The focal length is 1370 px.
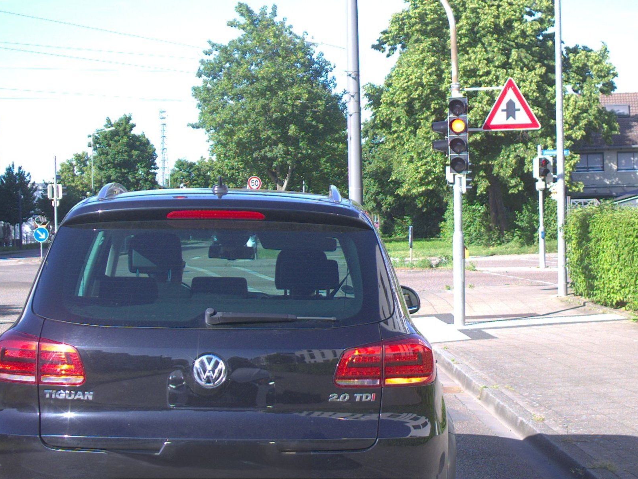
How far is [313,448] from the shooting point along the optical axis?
471cm

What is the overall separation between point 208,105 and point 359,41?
775 inches

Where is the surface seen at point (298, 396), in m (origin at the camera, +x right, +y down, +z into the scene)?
(-0.07, 0.54, 4.72)

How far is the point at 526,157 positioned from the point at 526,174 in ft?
2.39

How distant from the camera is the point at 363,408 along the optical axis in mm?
4764

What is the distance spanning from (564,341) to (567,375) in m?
3.81

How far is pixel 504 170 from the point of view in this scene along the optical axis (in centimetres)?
5171

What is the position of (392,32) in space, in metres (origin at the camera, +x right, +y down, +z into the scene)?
(2.84, -7.91, 52.81)

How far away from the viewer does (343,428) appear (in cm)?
471

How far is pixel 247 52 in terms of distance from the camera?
68.0m

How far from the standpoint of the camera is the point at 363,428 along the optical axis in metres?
4.75

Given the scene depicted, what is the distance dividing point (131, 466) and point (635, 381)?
27.5 feet

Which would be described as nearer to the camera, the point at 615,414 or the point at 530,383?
the point at 615,414

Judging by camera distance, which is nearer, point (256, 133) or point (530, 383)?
point (530, 383)

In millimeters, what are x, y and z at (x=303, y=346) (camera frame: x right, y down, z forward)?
(-52, 363, 4660)

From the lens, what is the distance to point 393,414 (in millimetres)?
4800

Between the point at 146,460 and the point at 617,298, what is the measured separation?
17.4 m

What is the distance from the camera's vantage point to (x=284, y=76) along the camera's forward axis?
66.2 metres

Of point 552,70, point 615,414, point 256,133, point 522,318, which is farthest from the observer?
point 256,133

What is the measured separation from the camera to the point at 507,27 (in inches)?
2004

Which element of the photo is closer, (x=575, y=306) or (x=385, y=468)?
(x=385, y=468)

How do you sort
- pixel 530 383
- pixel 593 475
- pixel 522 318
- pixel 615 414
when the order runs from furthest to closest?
pixel 522 318 → pixel 530 383 → pixel 615 414 → pixel 593 475

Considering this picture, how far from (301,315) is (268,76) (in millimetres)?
62950
